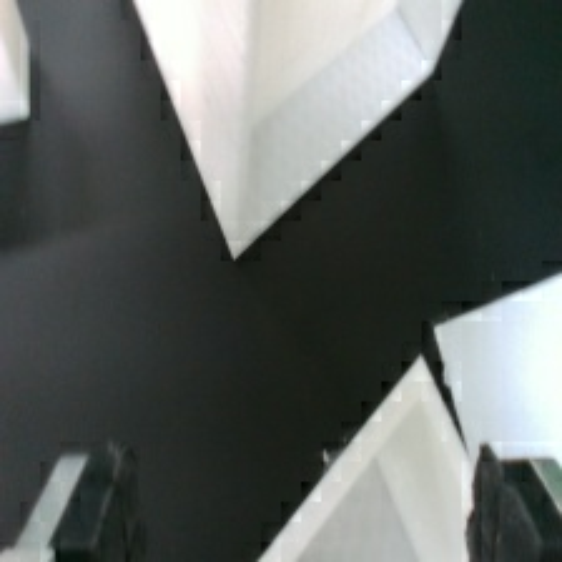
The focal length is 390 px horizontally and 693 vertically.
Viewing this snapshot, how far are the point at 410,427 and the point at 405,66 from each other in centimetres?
11.0

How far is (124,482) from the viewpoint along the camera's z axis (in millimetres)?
79

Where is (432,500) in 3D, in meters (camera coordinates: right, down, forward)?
(0.042, 0.036, 0.114)

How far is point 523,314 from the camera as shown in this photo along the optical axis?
0.17m

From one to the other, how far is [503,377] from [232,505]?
11.0 centimetres

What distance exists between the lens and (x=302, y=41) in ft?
0.57

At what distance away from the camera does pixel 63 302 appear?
0.14 m

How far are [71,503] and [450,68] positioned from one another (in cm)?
19.2

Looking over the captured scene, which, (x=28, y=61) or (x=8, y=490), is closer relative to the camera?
(x=8, y=490)

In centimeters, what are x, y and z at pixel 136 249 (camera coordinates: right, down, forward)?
(-5.6, -0.6, 14.9)

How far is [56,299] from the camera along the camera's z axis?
0.460ft

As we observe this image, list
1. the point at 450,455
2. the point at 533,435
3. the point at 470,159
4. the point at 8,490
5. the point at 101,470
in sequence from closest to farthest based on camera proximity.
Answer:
1. the point at 101,470
2. the point at 450,455
3. the point at 8,490
4. the point at 533,435
5. the point at 470,159

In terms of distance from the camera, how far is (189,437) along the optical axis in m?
0.14

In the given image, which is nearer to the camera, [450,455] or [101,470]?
[101,470]

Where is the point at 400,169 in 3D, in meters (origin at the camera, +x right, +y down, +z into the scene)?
(0.051, -0.027, 0.177)

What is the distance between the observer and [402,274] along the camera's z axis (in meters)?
0.16

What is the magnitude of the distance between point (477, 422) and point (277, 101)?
10.9cm

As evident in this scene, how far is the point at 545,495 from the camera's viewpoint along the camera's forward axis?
73 millimetres

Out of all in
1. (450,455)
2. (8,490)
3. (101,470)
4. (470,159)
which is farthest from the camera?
(470,159)

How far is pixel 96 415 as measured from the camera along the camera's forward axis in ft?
0.44

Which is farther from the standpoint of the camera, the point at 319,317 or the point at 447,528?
the point at 319,317

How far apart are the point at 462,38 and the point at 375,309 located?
10.5cm
